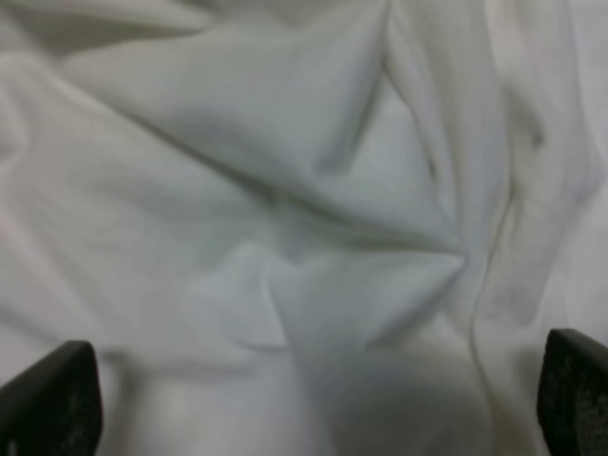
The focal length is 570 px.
Query: Please give the three-axis offset from the jaws to the cloth near [298, 209]. Roughly is fine. Answer in a sentence.
Result: Using the gripper's own axes, the move from the fingertips to the cloth near [298, 209] is 1 centimetre left, 3 centimetres up and 2 centimetres forward.
